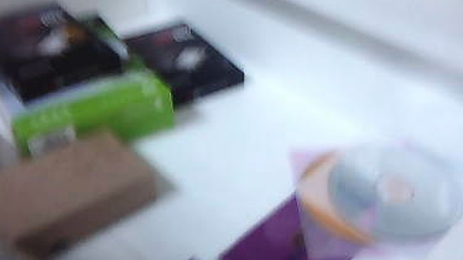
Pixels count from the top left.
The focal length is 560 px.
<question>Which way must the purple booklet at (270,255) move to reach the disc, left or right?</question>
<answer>right</answer>
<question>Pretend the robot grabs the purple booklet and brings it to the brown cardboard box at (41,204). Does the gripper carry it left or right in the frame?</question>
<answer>left</answer>
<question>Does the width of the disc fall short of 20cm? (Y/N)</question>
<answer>Y</answer>
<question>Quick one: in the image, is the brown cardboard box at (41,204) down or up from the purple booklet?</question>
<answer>up</answer>
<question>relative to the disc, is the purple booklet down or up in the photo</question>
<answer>down</answer>
